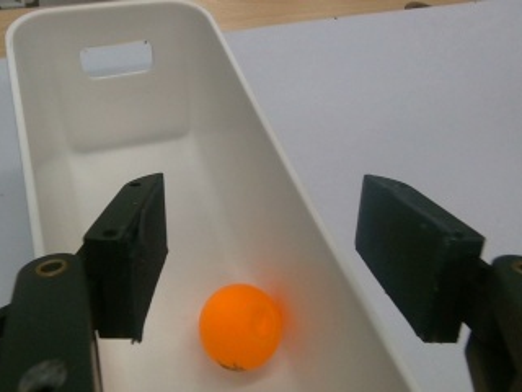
The width across the small orange ball works out to 1.7 inches.
Weighing the long white bin against the small orange ball for camera distance, the nearer is the small orange ball.
Taking depth into account, the long white bin at (128, 106) and the small orange ball at (240, 327) are 6.1 inches apart.
